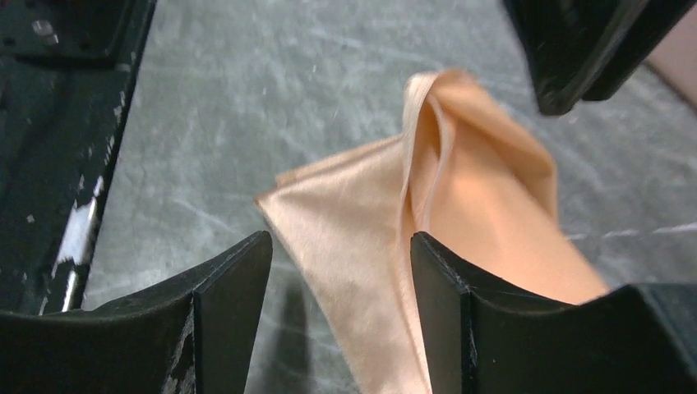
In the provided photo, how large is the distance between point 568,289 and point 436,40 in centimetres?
22.9

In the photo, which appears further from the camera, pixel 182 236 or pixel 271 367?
pixel 182 236

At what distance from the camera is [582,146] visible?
10.63 inches

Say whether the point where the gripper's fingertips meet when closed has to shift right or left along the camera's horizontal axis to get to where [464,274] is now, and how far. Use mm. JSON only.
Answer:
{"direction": "right", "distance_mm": 34}

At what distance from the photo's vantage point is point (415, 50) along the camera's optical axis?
300 mm

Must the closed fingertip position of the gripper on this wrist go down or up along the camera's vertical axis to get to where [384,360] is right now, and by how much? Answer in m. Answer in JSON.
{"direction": "down", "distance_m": 0.056}

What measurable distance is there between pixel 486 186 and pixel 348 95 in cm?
11.5

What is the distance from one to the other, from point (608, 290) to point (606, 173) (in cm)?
9.6

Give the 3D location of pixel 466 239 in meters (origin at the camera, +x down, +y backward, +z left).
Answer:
(0.024, -0.197, -0.061)

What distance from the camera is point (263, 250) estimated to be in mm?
142

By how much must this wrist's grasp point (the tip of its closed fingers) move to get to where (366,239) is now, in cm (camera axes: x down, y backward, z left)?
(0.4, -3.9, -1.2)

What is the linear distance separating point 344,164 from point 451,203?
0.217 feet

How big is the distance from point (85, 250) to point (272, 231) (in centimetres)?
8.7

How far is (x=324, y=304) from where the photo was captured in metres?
0.170

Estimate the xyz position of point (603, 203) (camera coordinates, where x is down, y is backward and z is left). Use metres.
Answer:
(0.006, -0.242, -0.170)

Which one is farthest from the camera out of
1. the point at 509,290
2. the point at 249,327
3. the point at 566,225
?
the point at 566,225

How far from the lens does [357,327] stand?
0.545ft

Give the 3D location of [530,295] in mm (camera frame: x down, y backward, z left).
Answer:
(22, -79, -39)

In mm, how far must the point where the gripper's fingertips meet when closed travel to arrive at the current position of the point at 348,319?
44

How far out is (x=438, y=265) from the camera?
0.337ft

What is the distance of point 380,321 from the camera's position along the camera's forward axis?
0.168m

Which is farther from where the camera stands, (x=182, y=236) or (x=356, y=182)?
(x=356, y=182)

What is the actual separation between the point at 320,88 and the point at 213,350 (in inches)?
7.97

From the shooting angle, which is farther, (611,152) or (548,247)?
(611,152)

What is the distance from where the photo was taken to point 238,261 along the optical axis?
0.111 metres

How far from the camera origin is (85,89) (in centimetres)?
21.7

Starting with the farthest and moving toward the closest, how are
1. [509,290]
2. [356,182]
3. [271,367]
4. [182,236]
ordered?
[356,182], [182,236], [271,367], [509,290]
